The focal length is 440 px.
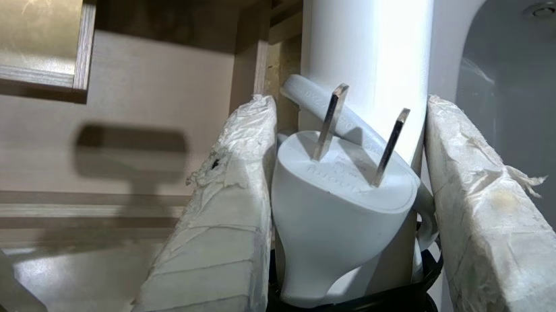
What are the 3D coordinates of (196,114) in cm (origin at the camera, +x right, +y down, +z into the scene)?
(-14.6, -7.6, 80.6)

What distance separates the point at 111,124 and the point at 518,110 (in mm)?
959

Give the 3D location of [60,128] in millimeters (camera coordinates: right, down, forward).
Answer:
(-342, -45, 715)

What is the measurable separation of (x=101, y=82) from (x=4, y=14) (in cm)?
17.0

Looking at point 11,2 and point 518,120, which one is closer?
point 11,2

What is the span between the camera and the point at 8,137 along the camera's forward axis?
2.248ft

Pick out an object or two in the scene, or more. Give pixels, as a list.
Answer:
- hair dryer (366,41)

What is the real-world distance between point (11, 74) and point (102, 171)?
21.4cm

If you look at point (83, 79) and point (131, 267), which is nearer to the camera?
point (83, 79)

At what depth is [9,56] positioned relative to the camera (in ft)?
2.271

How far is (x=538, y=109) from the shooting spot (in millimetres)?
1033

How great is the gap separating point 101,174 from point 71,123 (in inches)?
3.73

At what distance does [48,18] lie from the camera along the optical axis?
71.8cm

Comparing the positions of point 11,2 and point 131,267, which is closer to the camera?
point 11,2

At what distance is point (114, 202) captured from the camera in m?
0.752

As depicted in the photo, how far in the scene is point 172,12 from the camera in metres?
0.778

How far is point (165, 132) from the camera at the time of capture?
0.784 m

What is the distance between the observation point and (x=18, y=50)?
701 mm
